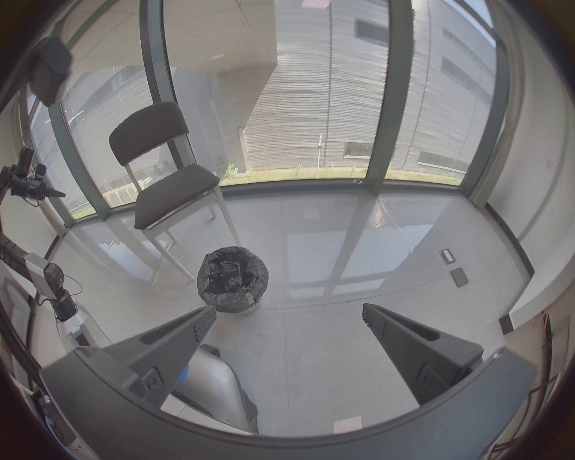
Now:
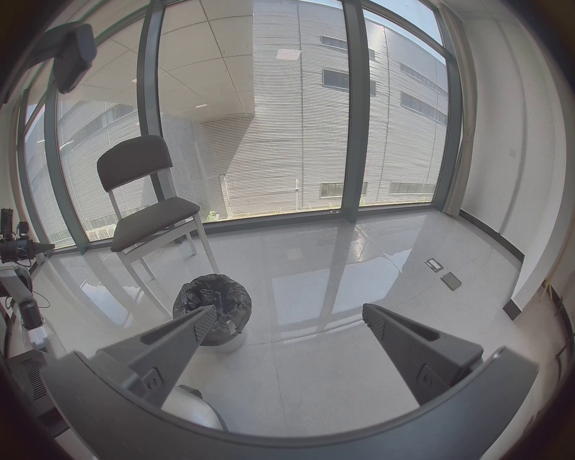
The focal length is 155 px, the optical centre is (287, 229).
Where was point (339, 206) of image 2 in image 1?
[363, 175]
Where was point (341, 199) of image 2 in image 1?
[367, 167]
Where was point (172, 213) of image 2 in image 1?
[190, 187]
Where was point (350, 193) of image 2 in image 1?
[377, 163]
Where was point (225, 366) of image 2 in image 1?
[242, 326]
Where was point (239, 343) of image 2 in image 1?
[255, 307]
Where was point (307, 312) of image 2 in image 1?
[318, 284]
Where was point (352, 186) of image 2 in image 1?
[380, 156]
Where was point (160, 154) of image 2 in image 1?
[174, 121]
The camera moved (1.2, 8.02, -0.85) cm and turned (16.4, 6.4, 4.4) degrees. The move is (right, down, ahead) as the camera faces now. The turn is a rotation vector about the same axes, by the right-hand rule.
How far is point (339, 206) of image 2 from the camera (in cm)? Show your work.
Match in image 1: (363, 175)
Lens distortion: too large to triangulate
Depth by eye ≈ 137.7 cm
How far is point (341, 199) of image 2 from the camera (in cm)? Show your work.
Match in image 1: (367, 167)
Lens distortion: too large to triangulate
Depth by eye ≈ 134.5 cm
